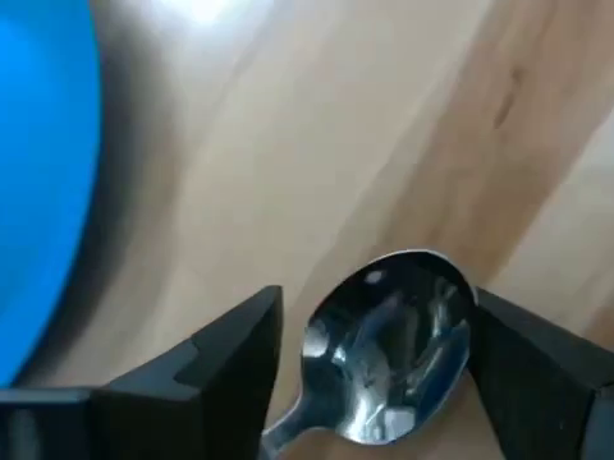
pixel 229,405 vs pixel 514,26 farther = pixel 514,26
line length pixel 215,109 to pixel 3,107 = 11.7 centimetres
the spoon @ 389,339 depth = 10.0 centimetres
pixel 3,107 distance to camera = 20.2 centimetres
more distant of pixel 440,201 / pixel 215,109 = pixel 215,109
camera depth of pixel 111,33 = 18.5 centimetres
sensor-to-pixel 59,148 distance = 18.1 centimetres
